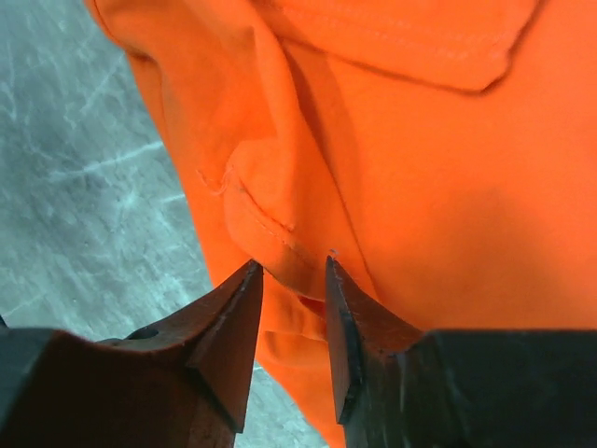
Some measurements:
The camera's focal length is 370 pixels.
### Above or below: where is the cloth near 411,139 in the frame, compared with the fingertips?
above

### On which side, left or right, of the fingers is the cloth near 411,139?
right

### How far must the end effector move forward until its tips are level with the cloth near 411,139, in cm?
4.3 centimetres

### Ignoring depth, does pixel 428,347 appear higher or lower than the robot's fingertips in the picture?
lower

